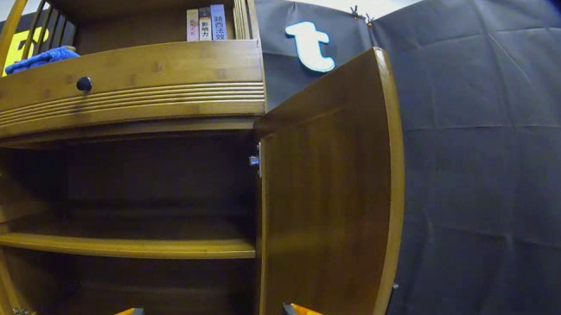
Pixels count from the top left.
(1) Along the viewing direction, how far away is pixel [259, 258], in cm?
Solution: Roughly 39.9 centimetres.
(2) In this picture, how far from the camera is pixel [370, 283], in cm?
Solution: Roughly 15.1 centimetres.
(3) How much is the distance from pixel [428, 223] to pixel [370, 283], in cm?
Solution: Roughly 94.9 centimetres.
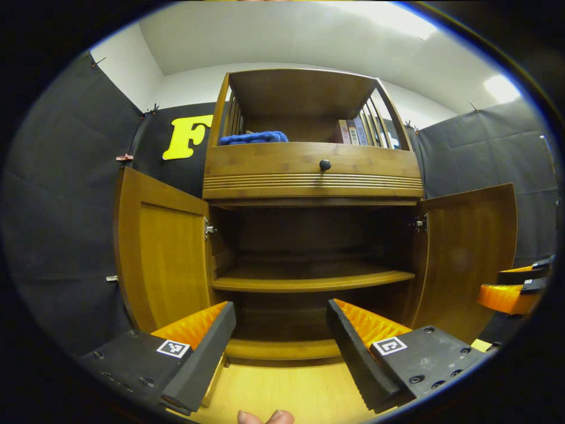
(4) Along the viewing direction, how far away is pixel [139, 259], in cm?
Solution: Roughly 16.0 centimetres.
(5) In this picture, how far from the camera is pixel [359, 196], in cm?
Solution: Roughly 41.4 centimetres.
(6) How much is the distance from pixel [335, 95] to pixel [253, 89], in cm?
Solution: Roughly 34.8 centimetres.
